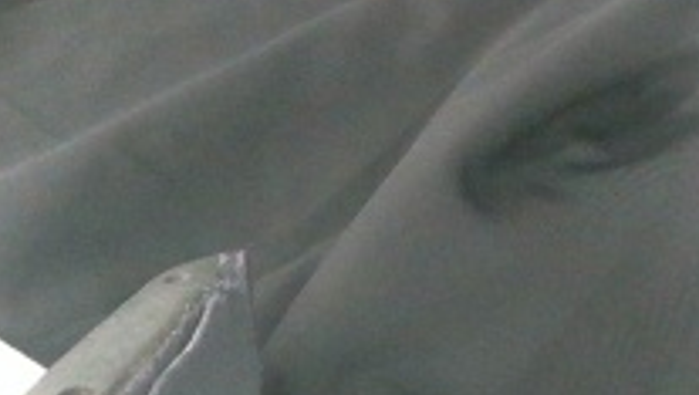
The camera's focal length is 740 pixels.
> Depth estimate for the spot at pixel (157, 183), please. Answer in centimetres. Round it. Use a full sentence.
The z-distance from the camera to the spot at pixel (157, 183) is 18 centimeters.
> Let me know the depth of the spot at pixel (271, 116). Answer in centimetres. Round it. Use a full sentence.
The distance between the lens and the spot at pixel (271, 116) is 19 centimeters.
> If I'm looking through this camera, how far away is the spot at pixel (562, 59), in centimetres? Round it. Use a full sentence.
The camera depth at the spot at pixel (562, 59) is 19 centimeters.
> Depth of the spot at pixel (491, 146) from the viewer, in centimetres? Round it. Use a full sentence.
In this image, the depth of the spot at pixel (491, 146) is roughly 18 centimeters.
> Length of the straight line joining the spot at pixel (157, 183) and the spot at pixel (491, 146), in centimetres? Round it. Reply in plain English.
Straight-line distance, the spot at pixel (157, 183) to the spot at pixel (491, 146): 8 centimeters.
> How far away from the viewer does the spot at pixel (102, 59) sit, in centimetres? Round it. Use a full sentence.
The z-distance from the camera to the spot at pixel (102, 59) is 20 centimeters.
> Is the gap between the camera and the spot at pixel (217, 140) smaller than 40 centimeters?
Yes
